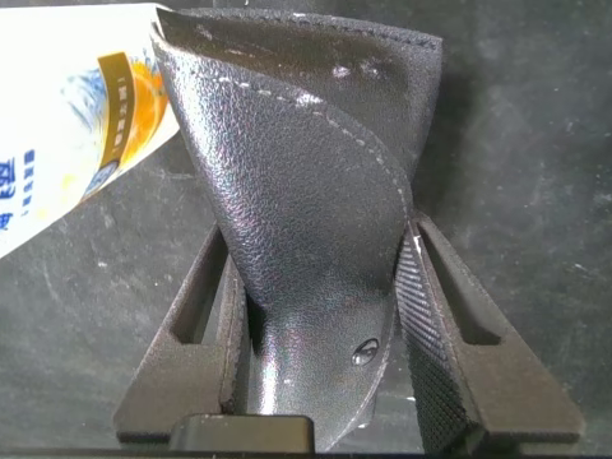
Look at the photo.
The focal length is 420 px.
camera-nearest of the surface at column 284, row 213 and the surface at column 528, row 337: the surface at column 284, row 213
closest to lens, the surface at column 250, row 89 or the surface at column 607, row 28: the surface at column 250, row 89
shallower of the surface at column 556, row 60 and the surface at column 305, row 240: the surface at column 305, row 240
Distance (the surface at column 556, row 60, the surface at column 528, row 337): 11.8 cm
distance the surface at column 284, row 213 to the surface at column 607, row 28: 11.7 cm
